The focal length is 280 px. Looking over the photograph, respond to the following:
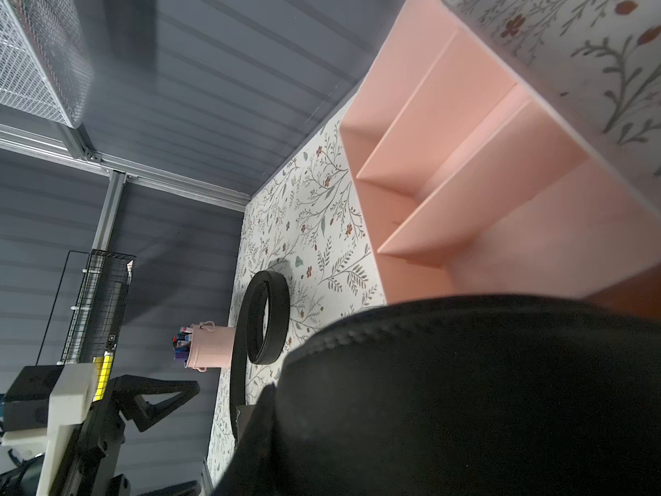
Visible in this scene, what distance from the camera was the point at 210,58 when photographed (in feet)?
1.344

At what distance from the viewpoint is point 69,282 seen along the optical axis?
65.3 cm

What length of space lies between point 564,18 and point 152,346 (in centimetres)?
93.2

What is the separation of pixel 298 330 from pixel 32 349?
683mm

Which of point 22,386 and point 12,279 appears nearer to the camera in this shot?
point 22,386

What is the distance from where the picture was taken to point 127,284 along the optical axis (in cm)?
61.4

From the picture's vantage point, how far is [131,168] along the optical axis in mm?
737

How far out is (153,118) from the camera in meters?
0.552

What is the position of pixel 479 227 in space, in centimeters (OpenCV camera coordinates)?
(10.2, -1.4, 20.0)

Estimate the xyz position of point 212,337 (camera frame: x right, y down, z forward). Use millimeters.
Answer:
(-281, 197, 639)

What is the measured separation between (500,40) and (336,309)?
28.5 centimetres

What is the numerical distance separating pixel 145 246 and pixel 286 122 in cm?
54.4

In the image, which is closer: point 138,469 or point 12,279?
point 12,279

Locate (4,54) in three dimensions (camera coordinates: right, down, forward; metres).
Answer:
(-0.335, -0.185, 0.254)

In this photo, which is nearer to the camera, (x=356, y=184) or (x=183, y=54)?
(x=356, y=184)

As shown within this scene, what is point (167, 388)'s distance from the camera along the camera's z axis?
11.98 inches

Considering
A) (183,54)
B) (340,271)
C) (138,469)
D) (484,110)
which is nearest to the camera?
(484,110)

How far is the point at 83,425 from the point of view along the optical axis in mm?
232

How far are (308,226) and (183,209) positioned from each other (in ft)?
1.813

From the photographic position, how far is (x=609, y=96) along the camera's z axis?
0.530ft

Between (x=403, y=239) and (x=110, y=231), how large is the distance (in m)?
0.829

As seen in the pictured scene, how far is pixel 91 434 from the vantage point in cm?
22.7

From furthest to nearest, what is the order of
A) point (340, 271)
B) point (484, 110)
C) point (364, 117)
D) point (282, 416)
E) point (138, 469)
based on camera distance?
1. point (138, 469)
2. point (340, 271)
3. point (364, 117)
4. point (484, 110)
5. point (282, 416)
